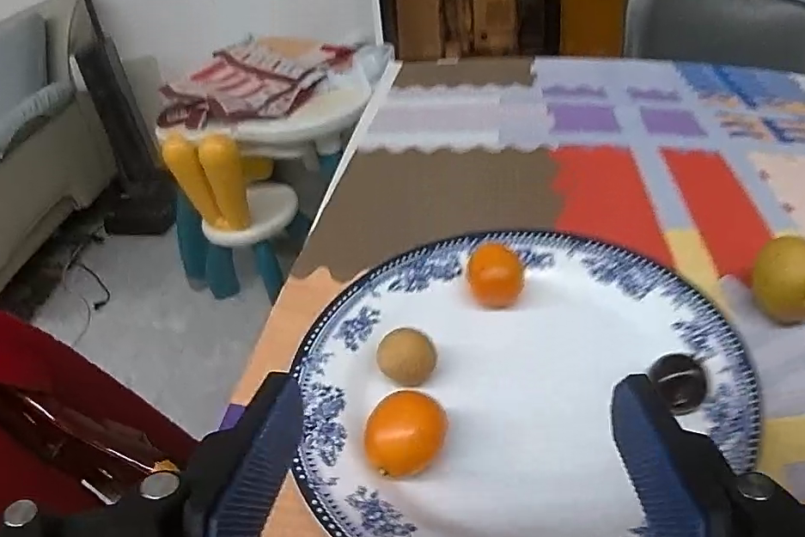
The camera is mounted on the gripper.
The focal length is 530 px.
(1) Estimate the small brown fruit near (407, 355)'s real width, not how big it looks in the image.
(A) 2.8 centimeters
(B) 5.2 centimeters
Solution: A
(2) Which object has the greater depth, the small brown fruit near (407, 355) or the blue-rimmed white plate near (575, 529)?
(A) the small brown fruit
(B) the blue-rimmed white plate
Solution: A
